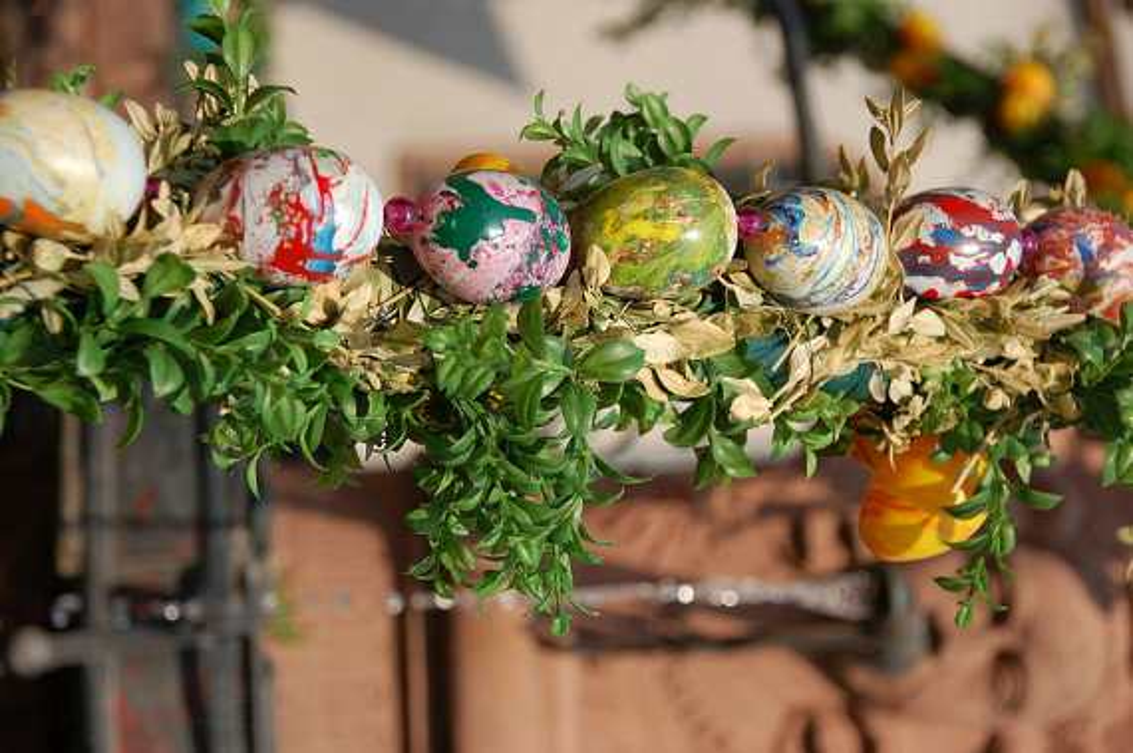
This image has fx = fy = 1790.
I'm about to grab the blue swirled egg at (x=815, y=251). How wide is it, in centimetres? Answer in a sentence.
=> The width across the blue swirled egg at (x=815, y=251) works out to 4.1 cm.
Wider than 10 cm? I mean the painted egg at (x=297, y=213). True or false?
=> False
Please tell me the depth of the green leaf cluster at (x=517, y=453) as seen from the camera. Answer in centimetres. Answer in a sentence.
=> From the lens, the green leaf cluster at (x=517, y=453) is about 59.4 cm away.
